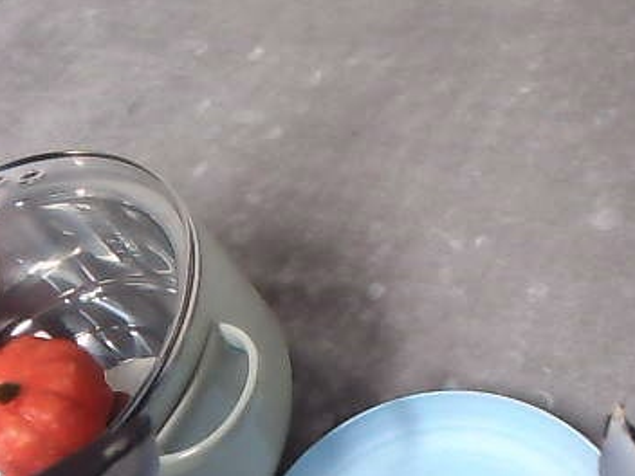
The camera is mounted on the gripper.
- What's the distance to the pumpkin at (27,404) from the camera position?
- 0.394 m
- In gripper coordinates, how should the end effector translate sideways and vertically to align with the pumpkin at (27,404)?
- 0.169 m left and 0.126 m down
